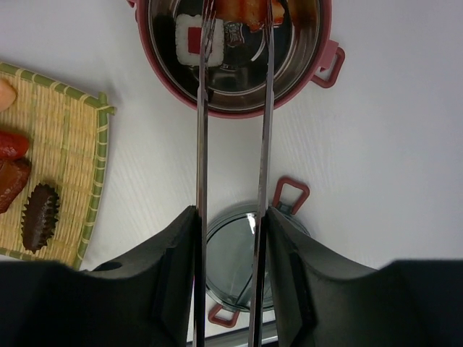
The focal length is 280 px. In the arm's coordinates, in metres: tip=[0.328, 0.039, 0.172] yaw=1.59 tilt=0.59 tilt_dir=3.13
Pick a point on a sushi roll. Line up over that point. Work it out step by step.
Sushi roll: at (187, 24)
Going straight down, the gripper lands at: (230, 153)
Error right in the picture ~ -0.034 m
Error up in the picture ~ 0.118 m
Picture right, in the arm's axes = (cos(yaw), sin(yaw)) = (cos(1.59), sin(1.59)) = (-0.019, 1.000)
Picture up, in the arm's axes = (-sin(yaw), cos(yaw)) = (-1.000, -0.019)
Move = error right * picture right + error up * picture up = -0.034 * (-0.019, 1.000) + 0.118 * (-1.000, -0.019) = (-0.117, -0.036) m
New position = tip + move = (0.328, 0.039) + (-0.117, -0.036) = (0.211, 0.003) m
Distance to move = sqrt((-0.117)**2 + (-0.036)**2) = 0.122 m
Already lined up (within 0.02 m)? 0.122 >= 0.02, so no
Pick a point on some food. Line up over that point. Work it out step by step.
Food: at (39, 220)
Going straight down, the gripper lands at: (230, 153)
Error right in the picture ~ -0.197 m
Error up in the picture ~ -0.061 m
Picture right, in the arm's axes = (cos(yaw), sin(yaw)) = (cos(1.59), sin(1.59)) = (-0.019, 1.000)
Picture up, in the arm's axes = (-sin(yaw), cos(yaw)) = (-1.000, -0.019)
Move = error right * picture right + error up * picture up = -0.197 * (-0.019, 1.000) + (-0.061) * (-1.000, -0.019) = (0.065, -0.196) m
New position = tip + move = (0.328, 0.039) + (0.065, -0.196) = (0.393, -0.157) m
Distance to move = sqrt(0.065**2 + (-0.196)**2) = 0.206 m
Already lined up (within 0.02 m)? 0.206 >= 0.02, so no
